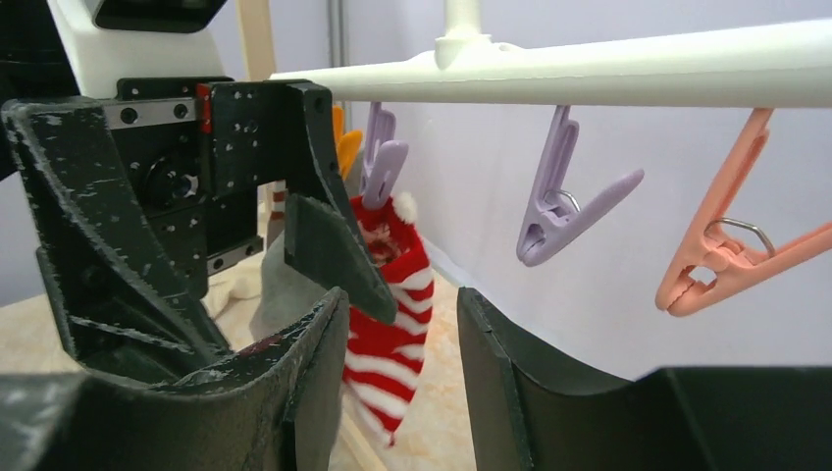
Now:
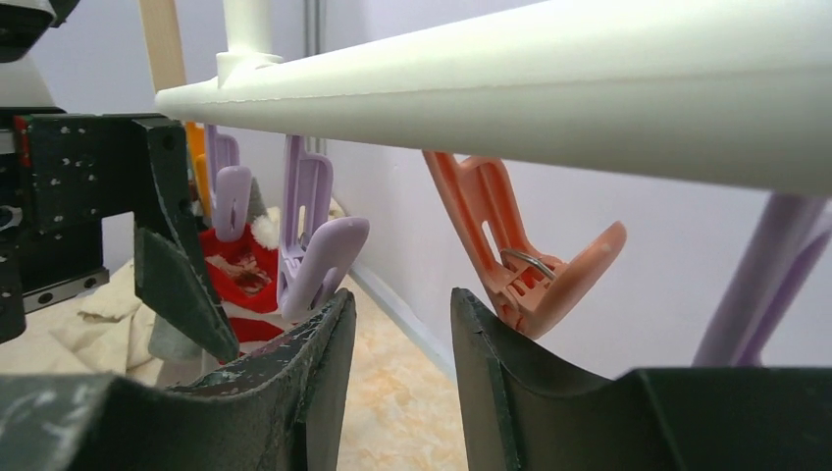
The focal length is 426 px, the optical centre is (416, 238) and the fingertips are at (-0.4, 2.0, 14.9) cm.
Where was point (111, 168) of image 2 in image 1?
[270, 133]
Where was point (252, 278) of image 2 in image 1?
[382, 246]
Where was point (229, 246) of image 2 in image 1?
[369, 214]
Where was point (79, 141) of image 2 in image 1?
[248, 107]
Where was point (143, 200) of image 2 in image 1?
[296, 166]
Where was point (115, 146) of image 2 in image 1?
[274, 111]
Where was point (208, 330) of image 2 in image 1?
[365, 289]
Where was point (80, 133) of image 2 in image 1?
[249, 99]
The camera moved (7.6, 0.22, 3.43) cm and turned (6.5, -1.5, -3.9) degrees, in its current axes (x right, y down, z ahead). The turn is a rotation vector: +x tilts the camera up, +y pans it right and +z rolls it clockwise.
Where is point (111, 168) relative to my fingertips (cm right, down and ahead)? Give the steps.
In image 1: (270, 133)
Lens distortion: small
Corrected for the turn = (270, 133) rotated by (-6.5, 1.5, 3.9) degrees = (291, 175)
Disparity in x = 291 - 111 = 180 px
Pixels from centre = 291 - 416 = -125 px
Depth = (focal length * move right - pixels from centre * move ahead) / disparity = (426 * 7.6 - (-125) * 3.43) / 180 = (3237.6 - (-428.75)) / 180 = 3666.35 / 180 = 20.4 cm
Right of the camera ≈ -14.8 cm
Down from the camera ≈ -3.4 cm
From the fingertips = (right, down, depth) - fingertips = (-14.8, -3.4, 20.4) - (-0.4, 2.0, 14.9) = (-14.4, -5.4, 5.5) cm
Would closing now pinch that exact spot? no
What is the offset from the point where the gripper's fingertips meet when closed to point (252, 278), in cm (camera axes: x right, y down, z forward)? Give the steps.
In image 1: (382, 246)
Lens distortion: small
Corrected for the turn = (382, 246) rotated by (-6.5, 1.5, 3.9) degrees = (391, 293)
Disparity in x = 391 - 252 = 139 px
Pixels from centre = 391 - 416 = -25 px
Depth = (focal length * move right - pixels from centre * move ahead) / disparity = (426 * 7.6 - (-25) * 3.43) / 139 = (3237.6 - (-85.75)) / 139 = 3323.35 / 139 = 23.9 cm
Right of the camera = (x - centre x) * depth / focal length = (252 - 416) * 23.9 / 426 = -9.2 cm
Down from the camera = (y - centre y) * depth / focal length = (278 - 238) * 23.9 / 426 = 2.2 cm
From the fingertips = (right, down, depth) - fingertips = (-9.2, 2.2, 23.9) - (-0.4, 2.0, 14.9) = (-8.8, 0.2, 9.0) cm
Would closing now pinch that exact spot? no
